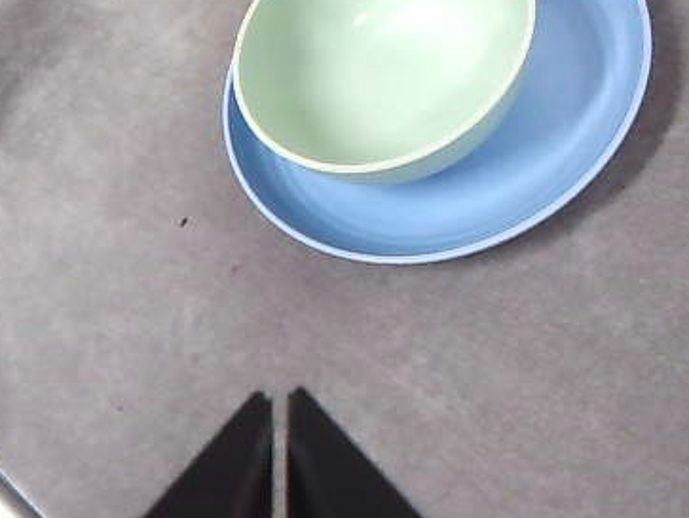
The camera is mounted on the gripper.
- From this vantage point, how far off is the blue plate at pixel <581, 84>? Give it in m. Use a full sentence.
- The camera sees the blue plate at pixel <581, 84> at a depth of 0.392 m.
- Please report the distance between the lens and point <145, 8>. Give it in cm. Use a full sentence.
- The estimated depth of point <145, 8> from the camera is 51.2 cm.
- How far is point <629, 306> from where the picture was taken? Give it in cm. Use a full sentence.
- The range from the camera to point <629, 306> is 35.6 cm.
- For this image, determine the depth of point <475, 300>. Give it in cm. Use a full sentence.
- The estimated depth of point <475, 300> from the camera is 37.8 cm.
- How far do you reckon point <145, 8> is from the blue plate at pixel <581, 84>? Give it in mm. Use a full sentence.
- The blue plate at pixel <581, 84> lies at a distance from point <145, 8> of about 269 mm.
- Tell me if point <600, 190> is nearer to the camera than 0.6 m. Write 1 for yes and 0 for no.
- 1
